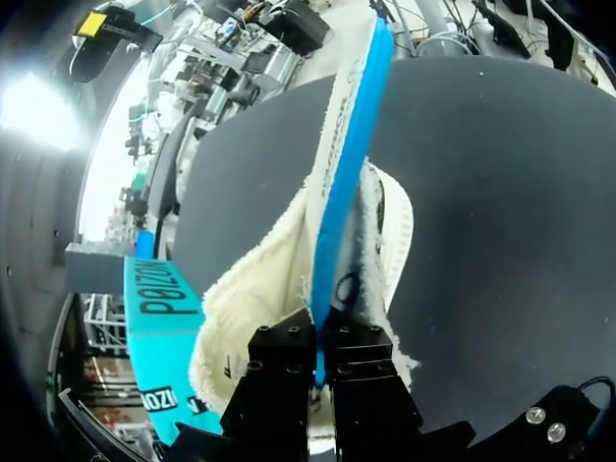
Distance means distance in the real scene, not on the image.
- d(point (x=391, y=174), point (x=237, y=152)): 0.286 m
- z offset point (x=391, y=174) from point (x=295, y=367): 0.092 m
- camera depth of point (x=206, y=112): 2.479 m
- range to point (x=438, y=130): 0.135 m
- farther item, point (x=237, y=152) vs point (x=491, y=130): point (x=237, y=152)
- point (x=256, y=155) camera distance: 0.302 m
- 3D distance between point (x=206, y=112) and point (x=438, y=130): 3.242 m
